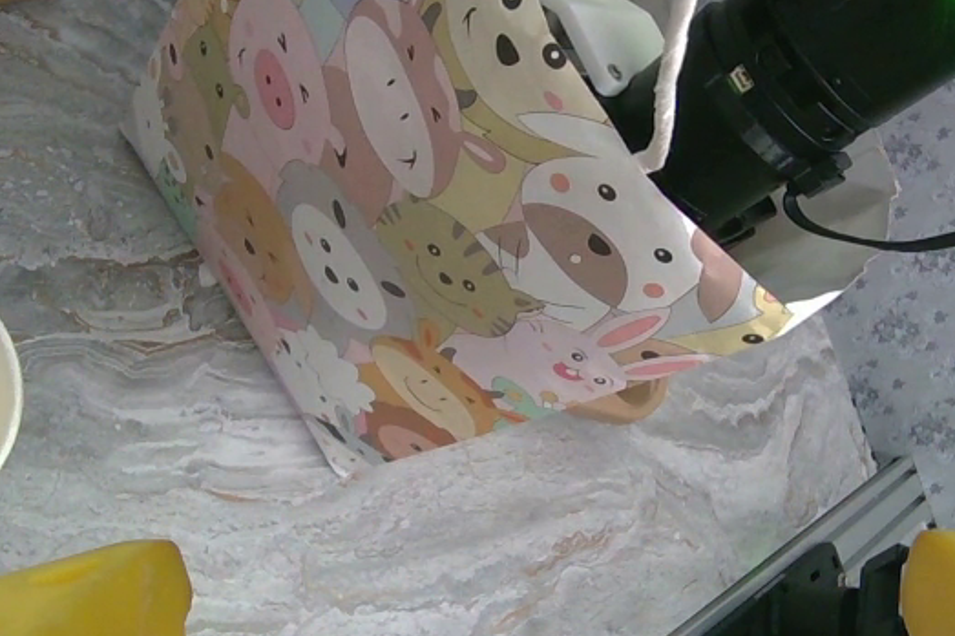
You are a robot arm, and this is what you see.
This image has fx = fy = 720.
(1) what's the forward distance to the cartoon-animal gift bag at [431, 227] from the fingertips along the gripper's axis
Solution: 137 millimetres
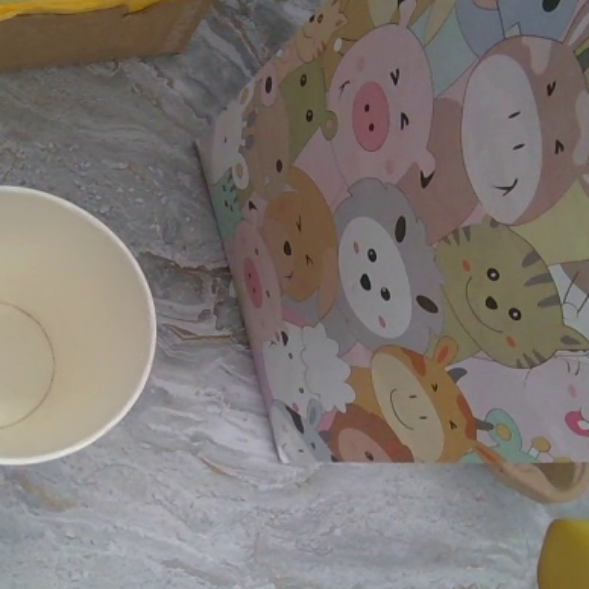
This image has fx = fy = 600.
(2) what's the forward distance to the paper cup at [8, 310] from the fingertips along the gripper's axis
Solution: 191 millimetres
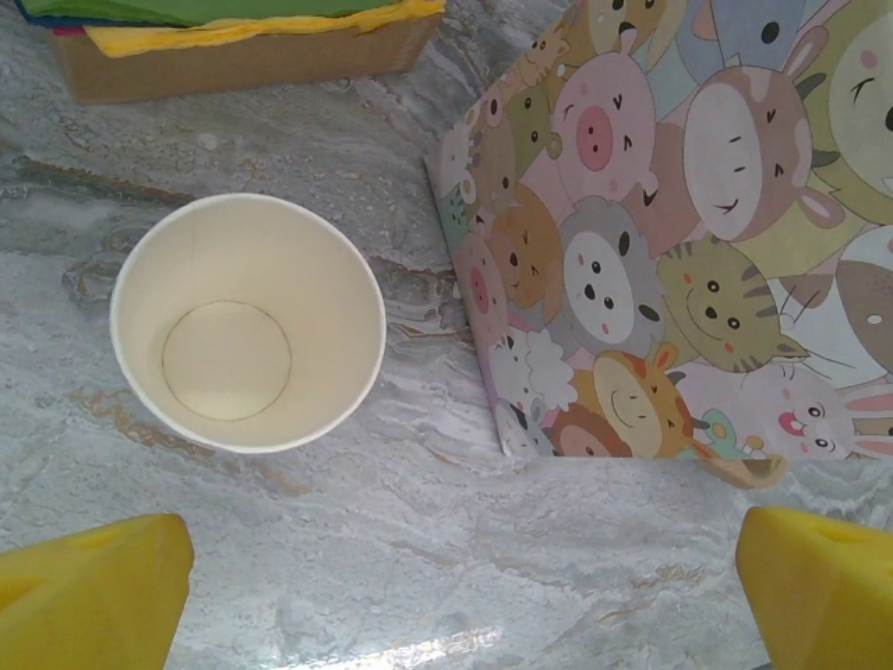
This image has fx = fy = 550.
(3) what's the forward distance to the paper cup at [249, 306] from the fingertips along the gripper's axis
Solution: 191 millimetres
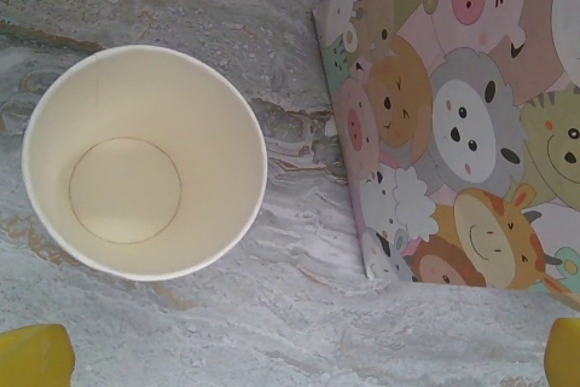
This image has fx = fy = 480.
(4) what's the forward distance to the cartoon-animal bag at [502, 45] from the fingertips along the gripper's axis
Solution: 141 millimetres
